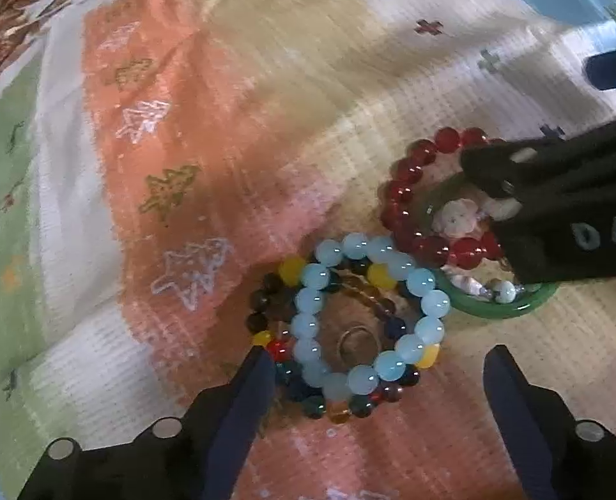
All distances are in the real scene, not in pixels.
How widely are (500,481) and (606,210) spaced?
5.02 inches

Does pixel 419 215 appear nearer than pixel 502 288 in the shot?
No

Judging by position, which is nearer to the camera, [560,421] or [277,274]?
[560,421]

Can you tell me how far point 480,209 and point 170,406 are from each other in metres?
0.17

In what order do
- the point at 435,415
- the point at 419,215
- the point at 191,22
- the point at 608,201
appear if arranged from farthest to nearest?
1. the point at 191,22
2. the point at 419,215
3. the point at 435,415
4. the point at 608,201

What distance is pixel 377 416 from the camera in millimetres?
150

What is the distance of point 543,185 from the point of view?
73 mm

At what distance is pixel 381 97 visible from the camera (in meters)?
0.19

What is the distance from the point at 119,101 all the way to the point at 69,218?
0.314ft

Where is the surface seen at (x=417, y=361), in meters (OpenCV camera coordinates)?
(0.041, 0.043, 0.142)

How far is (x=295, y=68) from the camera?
227mm

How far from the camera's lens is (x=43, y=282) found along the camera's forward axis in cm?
21.5

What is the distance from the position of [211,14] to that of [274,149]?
179 millimetres

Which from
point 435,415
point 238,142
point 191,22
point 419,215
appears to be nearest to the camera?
point 435,415

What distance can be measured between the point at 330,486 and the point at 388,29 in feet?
0.85

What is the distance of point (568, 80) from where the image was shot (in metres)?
0.17

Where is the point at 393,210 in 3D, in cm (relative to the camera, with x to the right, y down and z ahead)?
(3.8, -1.8, 17.4)

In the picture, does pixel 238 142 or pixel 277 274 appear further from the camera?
pixel 238 142

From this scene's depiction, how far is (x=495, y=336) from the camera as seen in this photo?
0.491 ft

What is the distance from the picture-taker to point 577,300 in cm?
14.4

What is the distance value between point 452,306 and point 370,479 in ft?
0.27

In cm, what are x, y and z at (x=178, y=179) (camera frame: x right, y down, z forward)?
(-7.7, -4.1, 21.9)

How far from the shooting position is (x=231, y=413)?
0.09 meters
